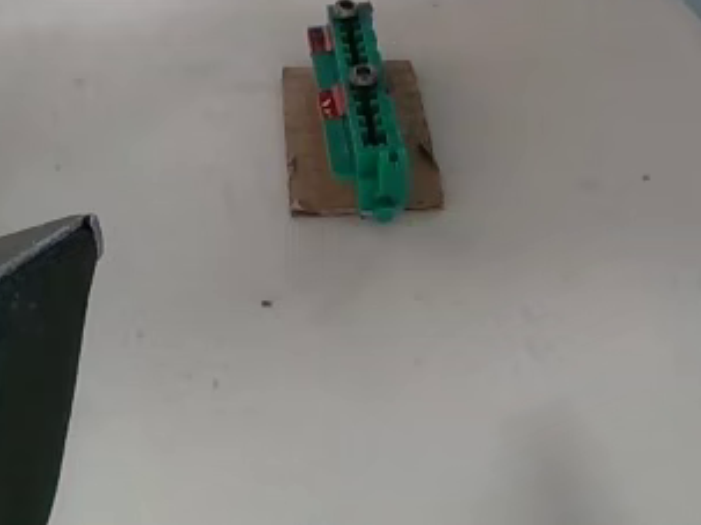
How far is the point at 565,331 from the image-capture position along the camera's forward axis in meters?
0.15

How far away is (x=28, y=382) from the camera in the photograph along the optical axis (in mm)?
80

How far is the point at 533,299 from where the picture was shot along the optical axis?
0.15 m

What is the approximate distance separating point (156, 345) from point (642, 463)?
0.248ft

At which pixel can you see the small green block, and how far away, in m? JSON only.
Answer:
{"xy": [364, 123], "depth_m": 0.159}

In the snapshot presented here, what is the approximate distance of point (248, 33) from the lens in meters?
0.20

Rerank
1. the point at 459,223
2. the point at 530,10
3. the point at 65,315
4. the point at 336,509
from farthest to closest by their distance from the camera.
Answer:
1. the point at 530,10
2. the point at 459,223
3. the point at 336,509
4. the point at 65,315

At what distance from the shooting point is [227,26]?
0.642ft

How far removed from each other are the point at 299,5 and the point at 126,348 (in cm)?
9.5

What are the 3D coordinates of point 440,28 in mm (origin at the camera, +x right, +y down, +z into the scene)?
(19, -52, 195)

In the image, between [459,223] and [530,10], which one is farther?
[530,10]

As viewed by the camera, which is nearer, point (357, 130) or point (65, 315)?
point (65, 315)

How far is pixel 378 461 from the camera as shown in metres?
0.13

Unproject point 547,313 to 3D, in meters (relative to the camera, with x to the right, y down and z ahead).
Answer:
(0.032, 0.008, 0.148)

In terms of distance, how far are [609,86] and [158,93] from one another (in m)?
0.09

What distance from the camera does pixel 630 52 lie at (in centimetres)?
19.1

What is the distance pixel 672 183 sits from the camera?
16.6 centimetres

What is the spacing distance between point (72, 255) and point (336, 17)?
0.10 meters
